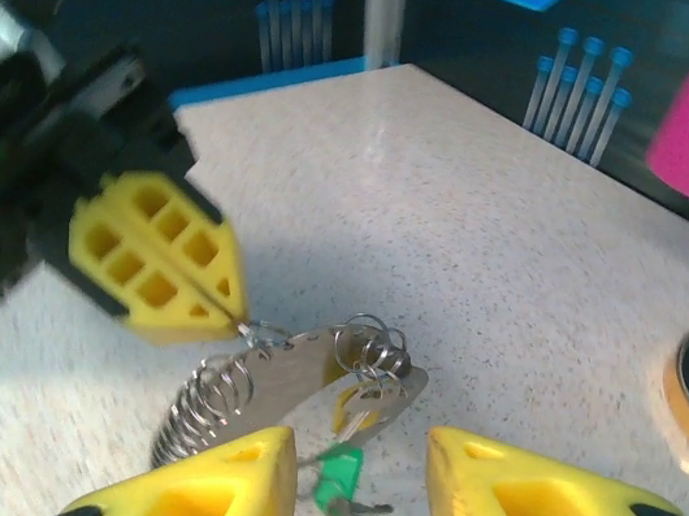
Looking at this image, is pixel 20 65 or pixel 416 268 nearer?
pixel 20 65

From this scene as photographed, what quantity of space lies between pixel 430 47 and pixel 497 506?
82.7 centimetres

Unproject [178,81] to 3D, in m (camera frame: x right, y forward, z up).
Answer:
(-0.240, 0.744, 0.257)

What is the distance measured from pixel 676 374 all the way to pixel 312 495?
10.49 inches

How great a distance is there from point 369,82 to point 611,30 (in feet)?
1.127

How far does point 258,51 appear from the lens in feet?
2.565

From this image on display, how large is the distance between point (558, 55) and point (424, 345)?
43.2 centimetres

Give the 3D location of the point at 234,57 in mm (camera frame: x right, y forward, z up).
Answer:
(-165, 768, 301)

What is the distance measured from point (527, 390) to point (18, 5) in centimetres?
35.4

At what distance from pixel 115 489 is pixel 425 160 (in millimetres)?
570

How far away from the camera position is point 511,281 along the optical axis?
17.66 inches

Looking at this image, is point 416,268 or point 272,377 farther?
point 416,268

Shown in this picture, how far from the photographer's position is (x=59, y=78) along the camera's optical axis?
0.583 feet

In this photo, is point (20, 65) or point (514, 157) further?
point (514, 157)

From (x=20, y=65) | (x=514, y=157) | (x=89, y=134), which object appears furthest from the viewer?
(x=514, y=157)

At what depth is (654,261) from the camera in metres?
0.476

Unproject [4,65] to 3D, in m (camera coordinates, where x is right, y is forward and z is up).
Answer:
(-0.079, 0.119, 0.045)

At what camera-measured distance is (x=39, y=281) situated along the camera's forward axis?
16.88 inches

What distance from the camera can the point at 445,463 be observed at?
76 millimetres

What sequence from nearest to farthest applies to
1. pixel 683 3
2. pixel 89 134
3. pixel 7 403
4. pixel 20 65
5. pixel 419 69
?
pixel 20 65, pixel 89 134, pixel 7 403, pixel 683 3, pixel 419 69

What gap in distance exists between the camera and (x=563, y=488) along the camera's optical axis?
0.225ft

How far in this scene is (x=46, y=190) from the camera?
168 millimetres

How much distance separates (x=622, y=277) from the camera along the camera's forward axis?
45.6 cm
